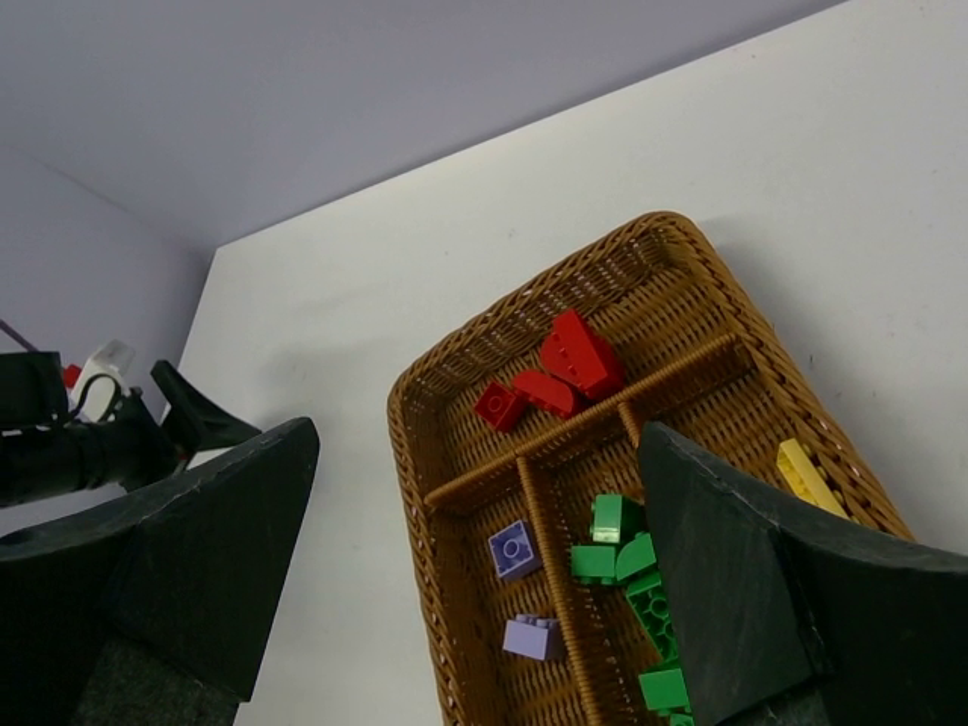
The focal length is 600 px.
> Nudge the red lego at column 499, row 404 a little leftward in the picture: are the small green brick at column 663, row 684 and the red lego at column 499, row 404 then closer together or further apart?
further apart
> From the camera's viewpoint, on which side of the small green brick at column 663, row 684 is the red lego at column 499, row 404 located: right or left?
left
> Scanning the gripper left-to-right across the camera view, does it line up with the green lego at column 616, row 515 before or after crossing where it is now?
after
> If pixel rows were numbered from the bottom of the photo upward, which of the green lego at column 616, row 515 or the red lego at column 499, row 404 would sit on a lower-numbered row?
the green lego
